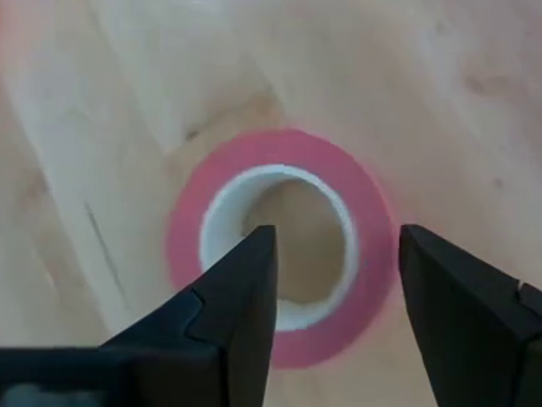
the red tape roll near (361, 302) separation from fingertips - 1.4 centimetres.
